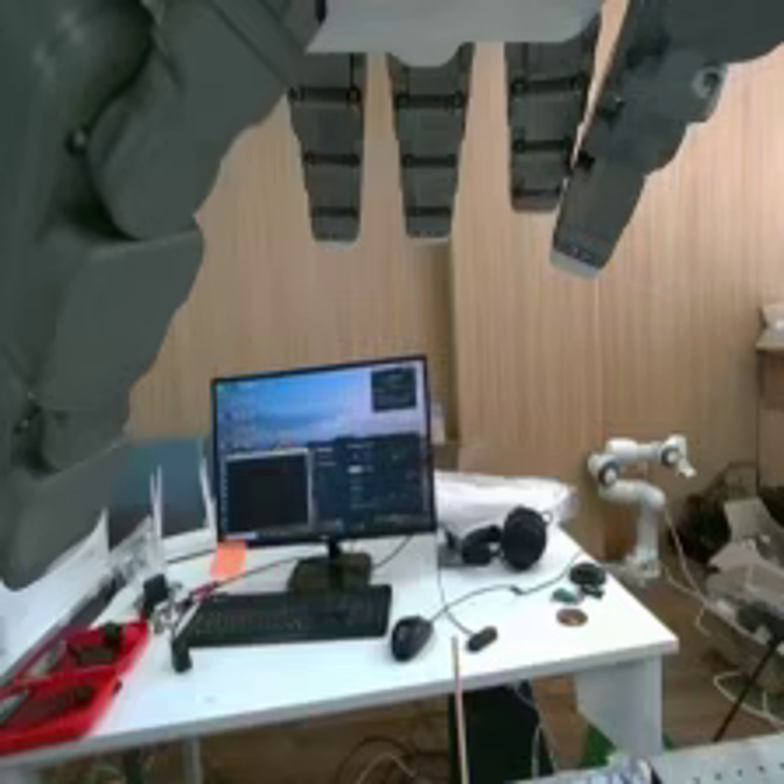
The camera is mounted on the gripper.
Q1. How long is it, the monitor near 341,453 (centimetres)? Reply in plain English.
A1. Estimated 53.9 centimeters.

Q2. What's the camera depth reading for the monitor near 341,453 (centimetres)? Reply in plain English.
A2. It's 119.0 centimeters away.

